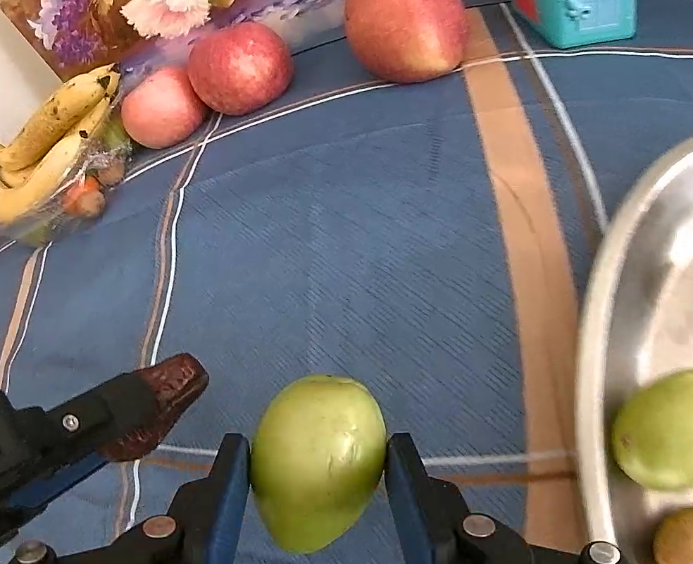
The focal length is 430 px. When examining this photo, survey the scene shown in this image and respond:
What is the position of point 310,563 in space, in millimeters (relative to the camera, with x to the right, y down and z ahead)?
(-12, 108, 141)

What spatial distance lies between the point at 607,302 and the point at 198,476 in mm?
182

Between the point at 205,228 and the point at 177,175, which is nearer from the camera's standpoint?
the point at 205,228

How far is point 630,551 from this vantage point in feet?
0.30

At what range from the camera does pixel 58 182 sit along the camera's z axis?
0.28m

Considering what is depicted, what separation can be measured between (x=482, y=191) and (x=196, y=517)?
6.53 inches

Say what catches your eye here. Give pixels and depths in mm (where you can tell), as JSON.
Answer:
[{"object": "steel plate", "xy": [689, 182]}, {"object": "green jujube fruit", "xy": [319, 460], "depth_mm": 100}]

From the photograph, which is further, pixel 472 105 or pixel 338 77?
pixel 338 77

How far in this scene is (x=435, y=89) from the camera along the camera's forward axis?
0.23 metres

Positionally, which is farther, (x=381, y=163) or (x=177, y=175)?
(x=177, y=175)

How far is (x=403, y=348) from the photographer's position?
0.17 m

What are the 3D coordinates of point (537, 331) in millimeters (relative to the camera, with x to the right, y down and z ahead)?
(72, 17, 150)

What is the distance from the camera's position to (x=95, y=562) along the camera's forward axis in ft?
0.19

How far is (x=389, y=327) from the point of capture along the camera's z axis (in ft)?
0.57

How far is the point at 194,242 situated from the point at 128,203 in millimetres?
106

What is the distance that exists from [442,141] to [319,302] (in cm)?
10.1

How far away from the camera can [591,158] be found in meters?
0.17

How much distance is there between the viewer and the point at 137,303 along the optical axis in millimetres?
247
